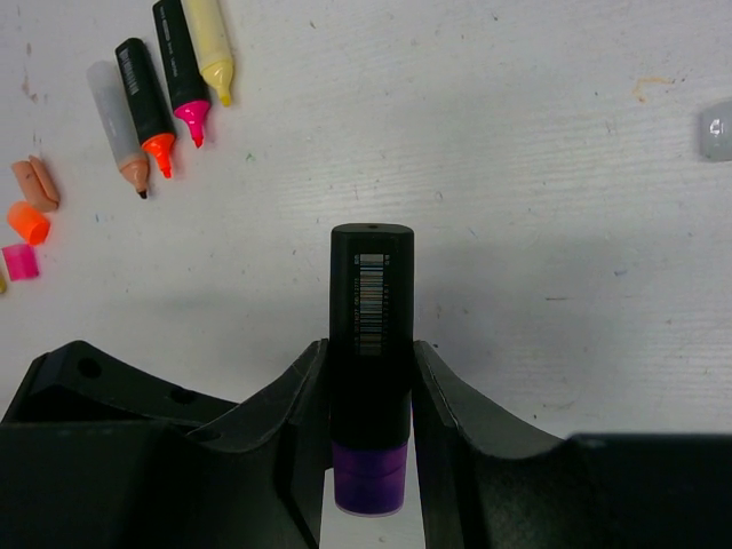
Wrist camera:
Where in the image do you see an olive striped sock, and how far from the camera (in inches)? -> I don't see any olive striped sock in this image.
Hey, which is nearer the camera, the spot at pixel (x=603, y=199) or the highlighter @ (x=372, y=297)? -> That would be the highlighter @ (x=372, y=297).
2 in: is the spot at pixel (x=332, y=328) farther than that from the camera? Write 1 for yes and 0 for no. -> 1
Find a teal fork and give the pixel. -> I can't spot any teal fork.
